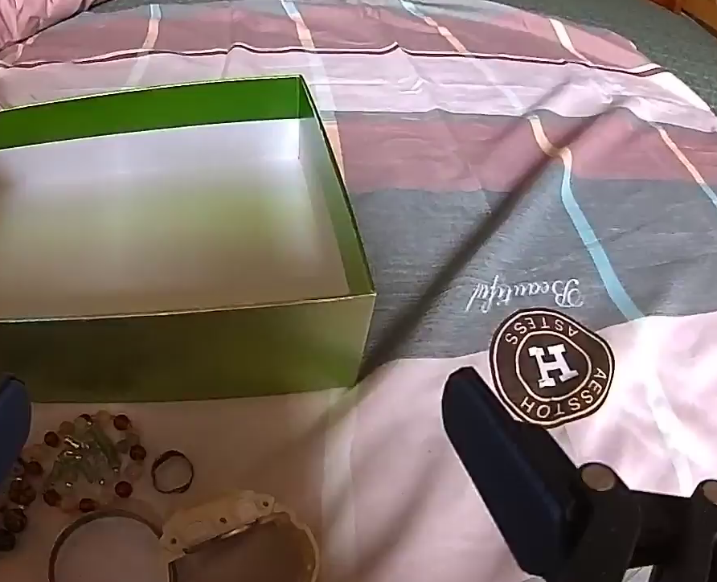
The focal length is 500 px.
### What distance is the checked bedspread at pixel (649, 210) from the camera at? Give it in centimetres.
38.6

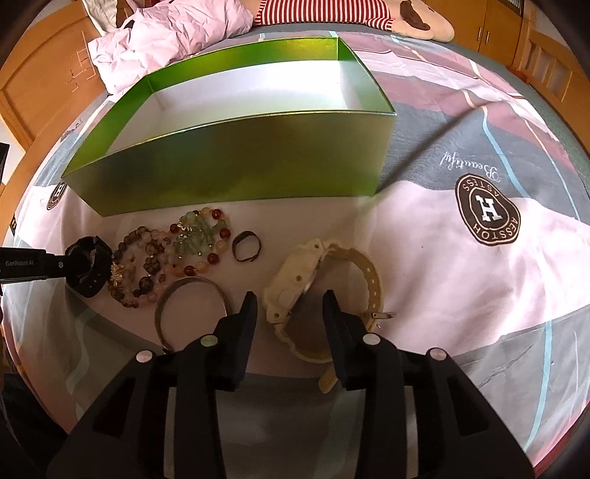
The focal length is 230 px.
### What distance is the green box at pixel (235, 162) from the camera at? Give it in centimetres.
13.4

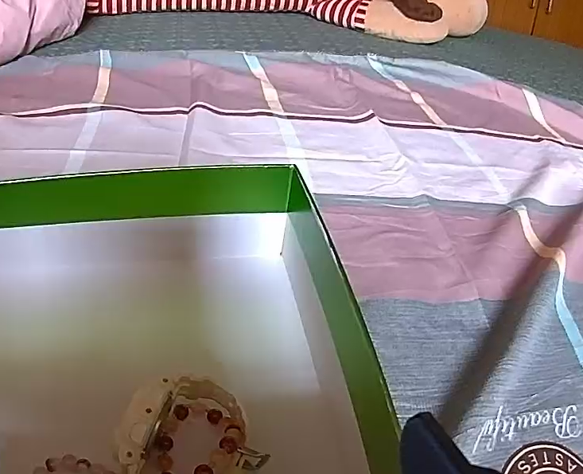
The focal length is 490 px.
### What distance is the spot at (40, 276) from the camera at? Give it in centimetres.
29.4

